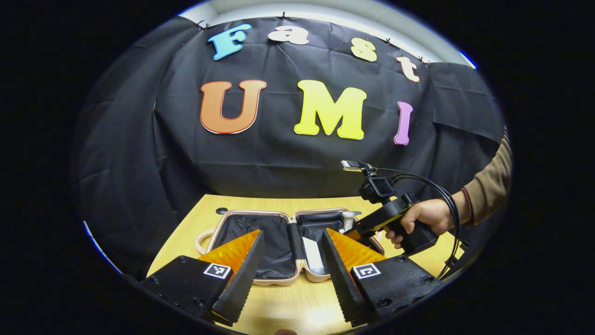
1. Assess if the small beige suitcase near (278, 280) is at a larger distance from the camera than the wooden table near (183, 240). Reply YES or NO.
NO
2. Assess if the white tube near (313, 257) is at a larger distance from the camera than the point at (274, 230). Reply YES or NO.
NO
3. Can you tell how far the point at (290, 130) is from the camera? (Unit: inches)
about 24.4 inches
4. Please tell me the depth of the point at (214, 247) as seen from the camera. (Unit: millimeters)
about 295 millimeters
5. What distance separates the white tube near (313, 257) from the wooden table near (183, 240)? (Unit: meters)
about 0.404 meters
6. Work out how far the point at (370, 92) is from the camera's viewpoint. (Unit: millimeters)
about 597 millimeters
